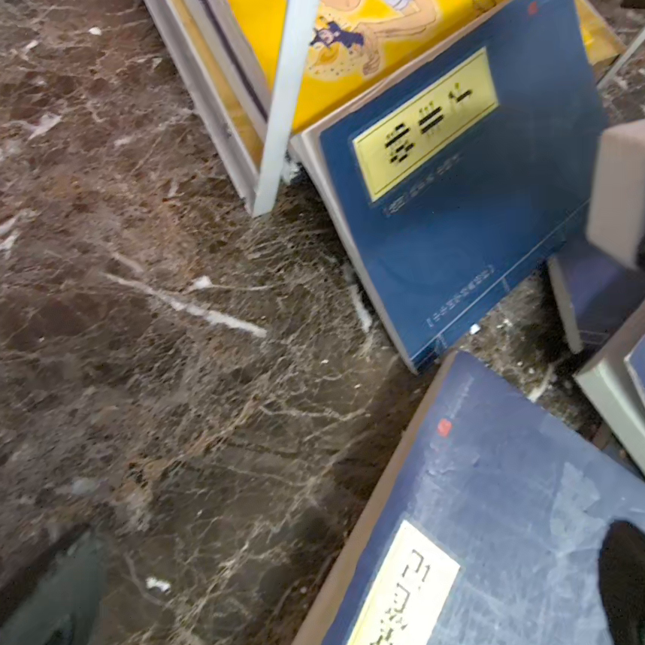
Which has the narrower real-world width, the yellow label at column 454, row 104 or the blue book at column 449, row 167? Answer: the yellow label
Tell me the move, in the camera's own directions (left/right, up/down, forward/back), that brings the blue book at column 449, row 167 to where the yellow label at column 454, row 104 is. In cm, please. Answer: right by 0.2 centimeters, up by 2.9 centimeters, back by 0.5 centimeters
